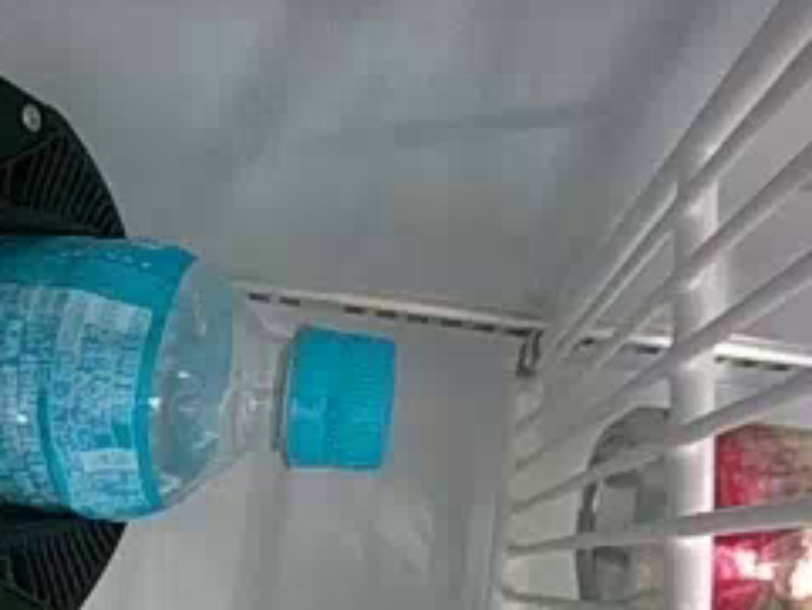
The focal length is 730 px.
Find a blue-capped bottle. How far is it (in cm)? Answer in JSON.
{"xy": [52, 372], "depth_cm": 14.4}
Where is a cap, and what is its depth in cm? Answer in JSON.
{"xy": [341, 362], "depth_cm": 16.5}
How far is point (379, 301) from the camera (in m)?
0.311
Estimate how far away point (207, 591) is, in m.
0.325
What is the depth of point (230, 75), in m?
0.179
